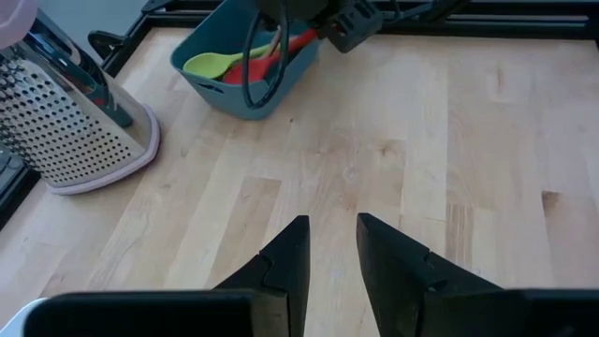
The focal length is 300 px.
Looking at this photo, is the spot at pixel 312,289 or the spot at pixel 173,204 farther from where the picture was taken?
The spot at pixel 173,204.

Can you see whether the spot at pixel 47,232 or the spot at pixel 88,23 is farther from the camera?
The spot at pixel 88,23.

How far does the camera sit from the spot at pixel 225,48?
47 cm.

Estimate the real-world distance between the spot at pixel 88,23 and the spot at pixel 225,48.
31 cm.

Estimate depth: the spot at pixel 119,233.
37 cm.

